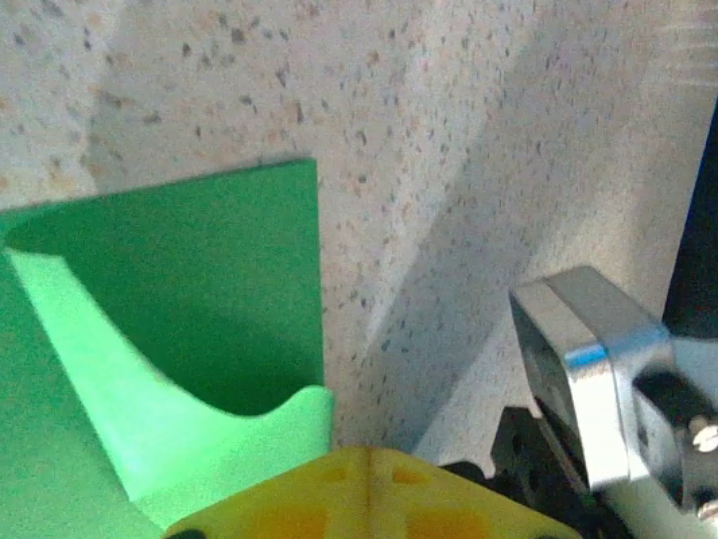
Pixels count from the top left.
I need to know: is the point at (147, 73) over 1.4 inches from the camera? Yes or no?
Yes.
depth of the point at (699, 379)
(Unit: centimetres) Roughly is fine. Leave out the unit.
10
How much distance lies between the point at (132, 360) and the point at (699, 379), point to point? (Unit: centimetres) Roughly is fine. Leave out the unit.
11
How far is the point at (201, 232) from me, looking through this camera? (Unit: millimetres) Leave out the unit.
105
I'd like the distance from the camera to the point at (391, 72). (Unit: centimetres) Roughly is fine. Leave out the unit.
14
